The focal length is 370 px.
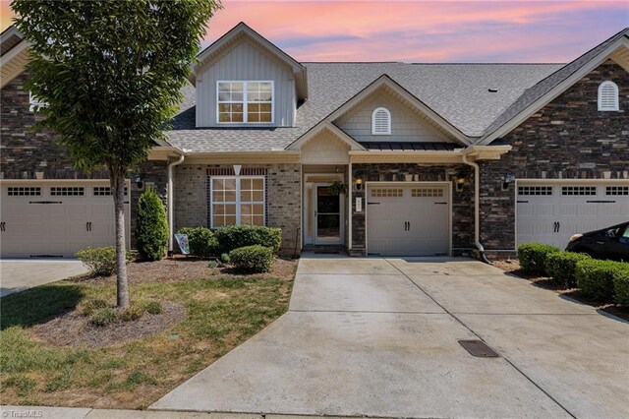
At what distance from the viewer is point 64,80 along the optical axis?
5473mm

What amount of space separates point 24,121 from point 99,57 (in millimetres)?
8587

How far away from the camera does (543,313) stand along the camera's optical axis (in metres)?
6.36

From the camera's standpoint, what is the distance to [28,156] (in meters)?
11.7

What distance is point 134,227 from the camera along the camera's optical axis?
453 inches

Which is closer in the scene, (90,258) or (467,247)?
(90,258)

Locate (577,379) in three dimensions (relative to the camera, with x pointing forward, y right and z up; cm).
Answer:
(404, 286, -184)

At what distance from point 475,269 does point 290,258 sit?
5424 mm

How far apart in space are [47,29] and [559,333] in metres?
8.80

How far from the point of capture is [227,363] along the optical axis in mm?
4344

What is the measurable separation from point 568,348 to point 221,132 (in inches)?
439

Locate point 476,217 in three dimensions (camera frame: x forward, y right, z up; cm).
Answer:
(1163, 507, -26)

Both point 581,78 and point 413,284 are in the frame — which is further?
point 581,78

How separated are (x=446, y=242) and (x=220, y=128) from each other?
865cm

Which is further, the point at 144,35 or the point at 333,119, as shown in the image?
the point at 333,119

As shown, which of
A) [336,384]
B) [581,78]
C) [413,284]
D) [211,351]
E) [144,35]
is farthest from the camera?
[581,78]

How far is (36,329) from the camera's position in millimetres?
5500

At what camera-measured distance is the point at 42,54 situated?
5648 millimetres

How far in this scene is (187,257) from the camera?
37.6 feet

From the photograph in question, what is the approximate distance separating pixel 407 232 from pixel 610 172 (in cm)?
631

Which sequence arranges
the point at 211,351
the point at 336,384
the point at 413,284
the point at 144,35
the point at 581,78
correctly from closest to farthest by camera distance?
the point at 336,384, the point at 211,351, the point at 144,35, the point at 413,284, the point at 581,78

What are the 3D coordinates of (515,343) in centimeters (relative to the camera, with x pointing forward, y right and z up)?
(501, 271, -181)

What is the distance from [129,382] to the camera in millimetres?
3920
